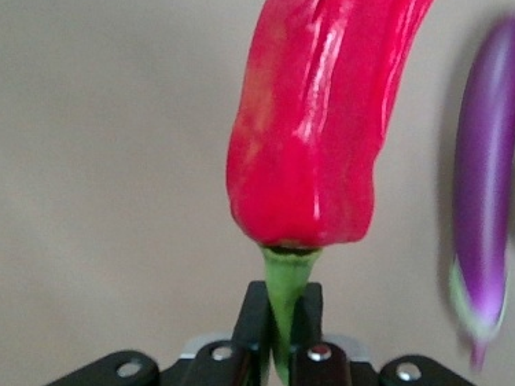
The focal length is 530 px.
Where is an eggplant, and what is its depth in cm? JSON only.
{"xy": [488, 127], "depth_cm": 34.6}
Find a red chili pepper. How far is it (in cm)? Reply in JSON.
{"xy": [342, 17], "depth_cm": 11.1}
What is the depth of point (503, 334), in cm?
38.8
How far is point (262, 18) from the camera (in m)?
0.12
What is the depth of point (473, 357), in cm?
39.1
